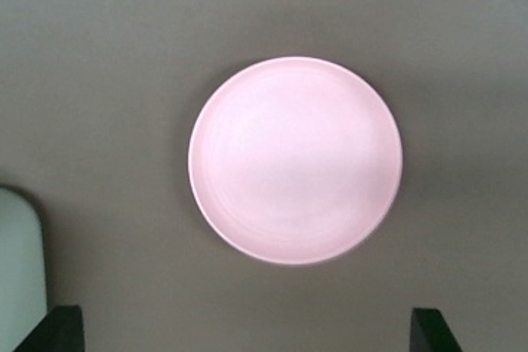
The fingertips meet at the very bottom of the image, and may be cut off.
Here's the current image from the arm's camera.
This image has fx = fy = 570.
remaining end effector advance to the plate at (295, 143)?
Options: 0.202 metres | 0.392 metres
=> 0.392 metres
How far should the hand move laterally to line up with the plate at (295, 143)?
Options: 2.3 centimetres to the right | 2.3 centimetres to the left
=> 2.3 centimetres to the right
